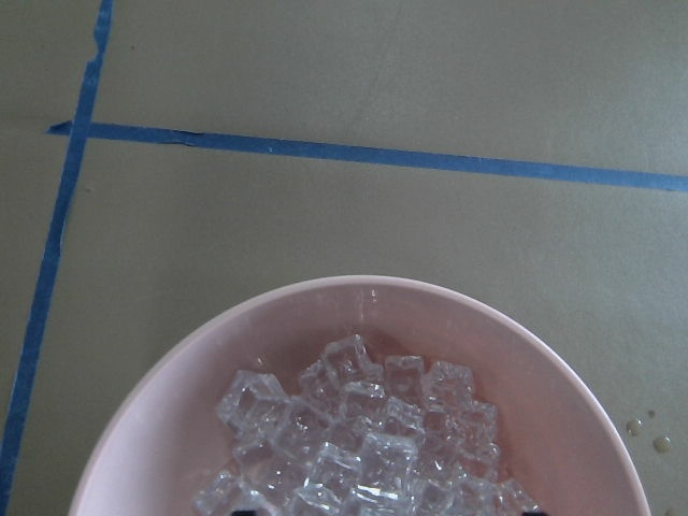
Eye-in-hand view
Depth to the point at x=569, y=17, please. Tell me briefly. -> 0.333 m or so.
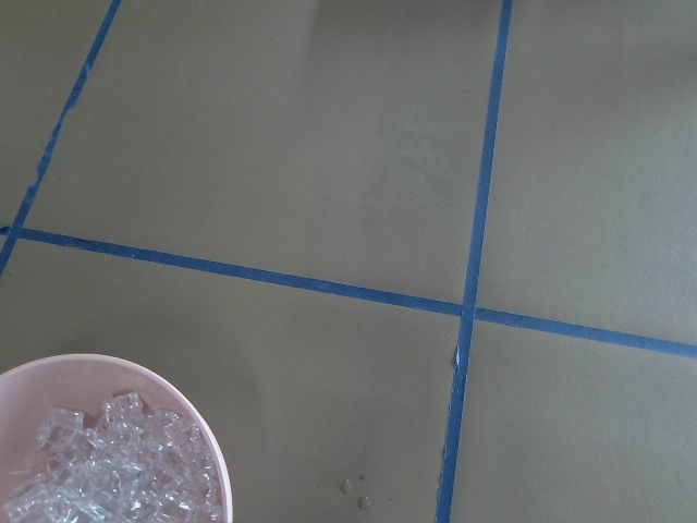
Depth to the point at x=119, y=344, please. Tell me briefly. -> 0.413 m or so.
